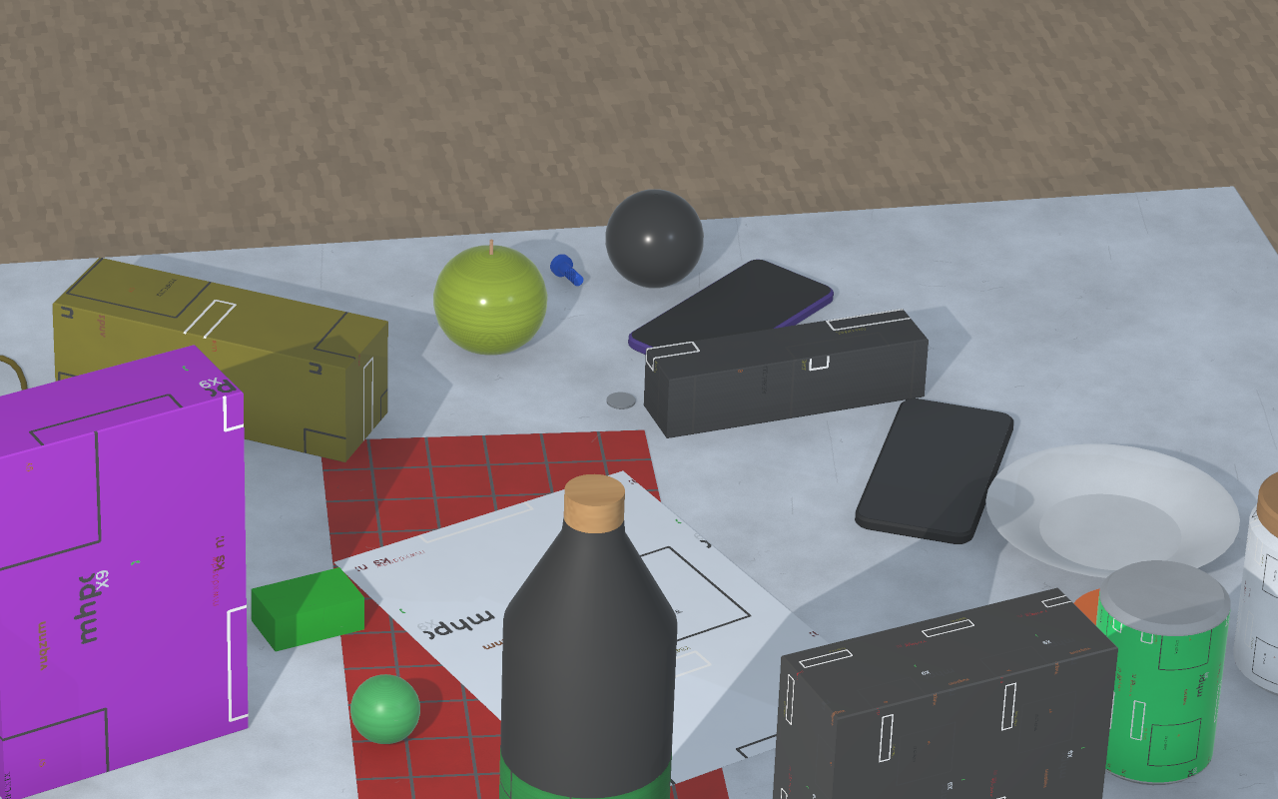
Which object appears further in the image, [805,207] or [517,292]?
[805,207]

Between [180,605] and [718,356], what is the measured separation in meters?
0.50

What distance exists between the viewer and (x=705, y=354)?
2.84 metres

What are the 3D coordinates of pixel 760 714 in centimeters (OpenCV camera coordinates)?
(7.0, 18.3, 257.3)

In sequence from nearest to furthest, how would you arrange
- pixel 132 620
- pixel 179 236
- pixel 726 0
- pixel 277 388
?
pixel 132 620, pixel 277 388, pixel 179 236, pixel 726 0

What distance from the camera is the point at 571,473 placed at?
2.79 m

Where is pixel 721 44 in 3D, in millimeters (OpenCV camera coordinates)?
(100, -432, 5392)

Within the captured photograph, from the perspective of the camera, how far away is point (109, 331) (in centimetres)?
281.2

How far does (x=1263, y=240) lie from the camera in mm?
3090

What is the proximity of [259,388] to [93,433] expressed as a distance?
408 millimetres

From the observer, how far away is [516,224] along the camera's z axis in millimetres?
4984

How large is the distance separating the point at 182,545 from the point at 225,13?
302.5 centimetres

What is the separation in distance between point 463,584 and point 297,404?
187mm

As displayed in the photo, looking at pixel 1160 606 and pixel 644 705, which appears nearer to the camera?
pixel 644 705

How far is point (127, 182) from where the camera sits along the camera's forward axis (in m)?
5.04

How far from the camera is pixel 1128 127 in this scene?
5.24 m

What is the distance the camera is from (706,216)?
5.01m
